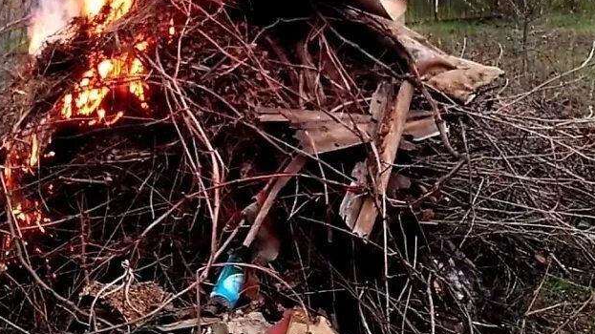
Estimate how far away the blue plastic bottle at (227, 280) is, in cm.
351.0
